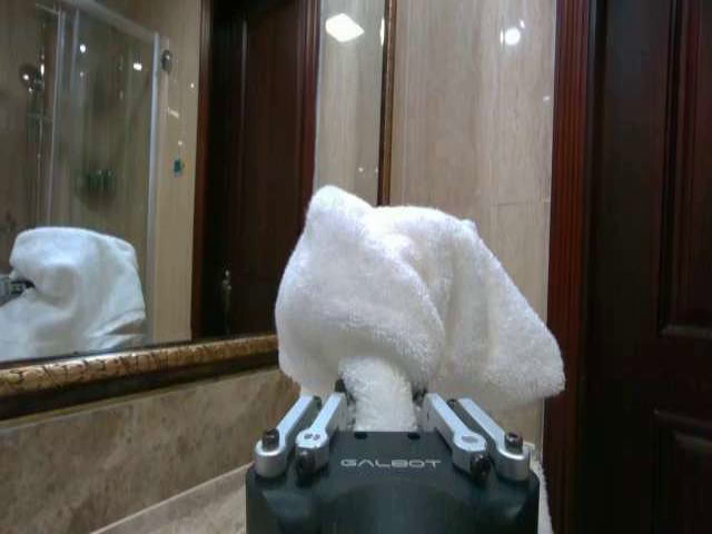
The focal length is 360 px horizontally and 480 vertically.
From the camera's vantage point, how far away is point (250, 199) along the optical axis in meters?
1.57

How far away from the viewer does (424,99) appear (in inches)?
40.69

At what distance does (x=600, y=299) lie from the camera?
0.83 m

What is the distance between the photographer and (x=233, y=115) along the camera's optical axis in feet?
5.44

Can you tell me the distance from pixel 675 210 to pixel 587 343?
0.27 m

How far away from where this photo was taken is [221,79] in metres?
1.65

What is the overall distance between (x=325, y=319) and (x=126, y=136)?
2.05 m

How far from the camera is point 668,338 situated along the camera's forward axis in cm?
76.2

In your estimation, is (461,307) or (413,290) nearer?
(413,290)

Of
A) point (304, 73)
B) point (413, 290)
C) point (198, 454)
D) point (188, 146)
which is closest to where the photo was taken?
point (413, 290)

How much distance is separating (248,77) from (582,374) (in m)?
1.51

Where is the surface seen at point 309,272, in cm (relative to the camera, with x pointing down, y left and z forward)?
(0.1, 3.0, 21.6)

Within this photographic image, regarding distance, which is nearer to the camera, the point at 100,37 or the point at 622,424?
the point at 622,424

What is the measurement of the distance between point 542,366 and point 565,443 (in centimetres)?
65.7

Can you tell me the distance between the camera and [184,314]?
1719 mm

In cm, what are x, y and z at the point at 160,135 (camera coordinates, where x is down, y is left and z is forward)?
(-51.3, 102.5, 186.0)

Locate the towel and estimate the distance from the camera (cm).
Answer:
[411, 302], 20.2 cm

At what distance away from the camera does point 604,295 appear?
0.83 m
